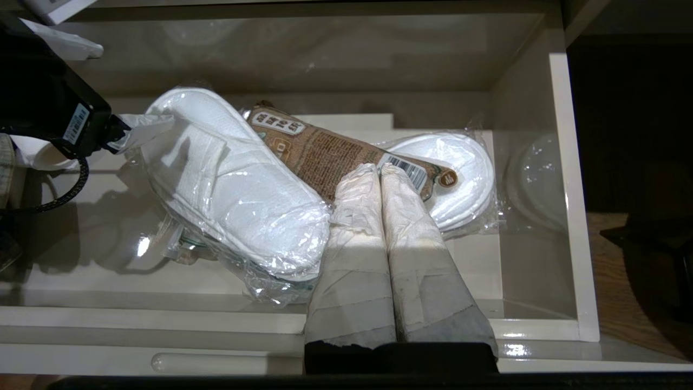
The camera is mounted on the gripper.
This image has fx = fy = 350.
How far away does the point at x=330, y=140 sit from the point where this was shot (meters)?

0.341 m

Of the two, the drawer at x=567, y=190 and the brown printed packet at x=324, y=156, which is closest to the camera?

The drawer

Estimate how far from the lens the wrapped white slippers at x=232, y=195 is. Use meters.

0.308 m

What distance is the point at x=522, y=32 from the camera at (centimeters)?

28.8 cm

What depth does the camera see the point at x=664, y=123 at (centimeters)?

76.5 cm

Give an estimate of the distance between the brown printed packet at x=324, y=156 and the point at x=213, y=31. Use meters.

0.147 m

